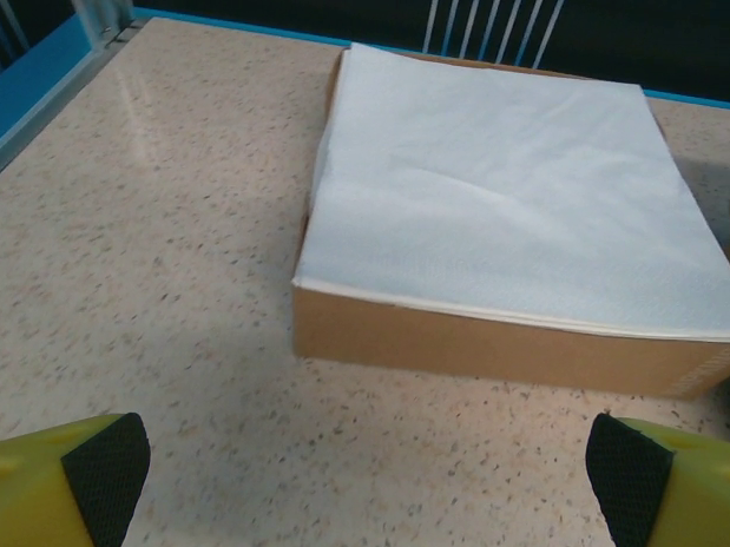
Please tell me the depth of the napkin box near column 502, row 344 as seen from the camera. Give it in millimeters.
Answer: 199 millimeters
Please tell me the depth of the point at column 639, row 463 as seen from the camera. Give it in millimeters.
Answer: 78 millimeters
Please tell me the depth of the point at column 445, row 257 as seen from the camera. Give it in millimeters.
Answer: 199 millimeters
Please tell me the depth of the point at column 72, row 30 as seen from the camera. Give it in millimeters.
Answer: 425 millimeters
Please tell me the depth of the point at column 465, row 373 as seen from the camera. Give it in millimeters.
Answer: 225 millimeters
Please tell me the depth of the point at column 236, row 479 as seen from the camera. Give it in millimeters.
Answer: 191 millimeters
